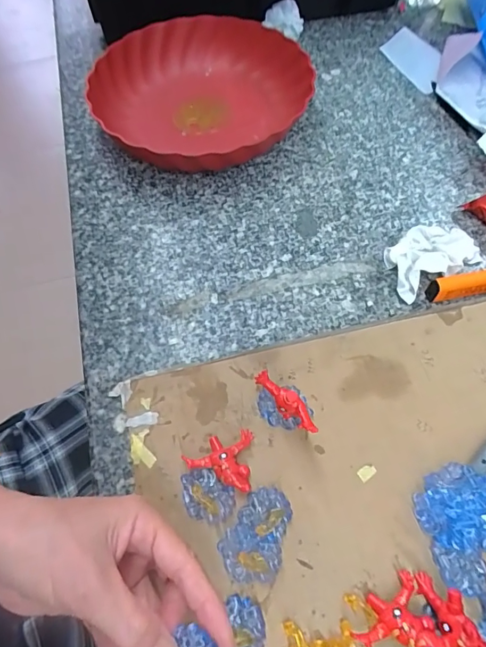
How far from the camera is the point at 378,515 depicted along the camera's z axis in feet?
0.978

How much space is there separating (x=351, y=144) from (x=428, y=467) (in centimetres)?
34.0

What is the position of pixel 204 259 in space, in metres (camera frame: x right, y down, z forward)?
(-0.037, -0.061, 0.398)

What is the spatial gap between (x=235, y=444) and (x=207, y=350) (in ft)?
0.267

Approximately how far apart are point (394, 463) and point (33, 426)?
0.394 meters

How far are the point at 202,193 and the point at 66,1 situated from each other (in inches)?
18.87

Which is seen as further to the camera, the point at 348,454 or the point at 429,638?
the point at 348,454

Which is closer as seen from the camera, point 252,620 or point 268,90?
point 252,620

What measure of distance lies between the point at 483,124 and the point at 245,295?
0.328 m

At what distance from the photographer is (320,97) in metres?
0.510

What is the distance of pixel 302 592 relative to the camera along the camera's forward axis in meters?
0.279

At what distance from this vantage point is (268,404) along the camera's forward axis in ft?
1.060

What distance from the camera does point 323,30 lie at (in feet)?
1.903

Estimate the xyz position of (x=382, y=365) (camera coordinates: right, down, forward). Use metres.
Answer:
(0.108, 0.032, 0.345)

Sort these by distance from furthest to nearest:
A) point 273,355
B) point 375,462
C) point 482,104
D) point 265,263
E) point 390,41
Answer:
point 390,41, point 482,104, point 265,263, point 273,355, point 375,462

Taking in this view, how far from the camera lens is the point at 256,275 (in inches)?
15.46

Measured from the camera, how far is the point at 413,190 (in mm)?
441

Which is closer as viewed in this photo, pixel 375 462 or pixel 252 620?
pixel 252 620

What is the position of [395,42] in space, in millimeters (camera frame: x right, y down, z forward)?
(200, -369, 550)

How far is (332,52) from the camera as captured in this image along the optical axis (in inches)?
21.82

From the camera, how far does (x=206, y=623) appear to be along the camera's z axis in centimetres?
22.3

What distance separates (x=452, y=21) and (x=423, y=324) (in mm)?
490

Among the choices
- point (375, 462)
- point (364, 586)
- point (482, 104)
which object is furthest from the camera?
point (482, 104)
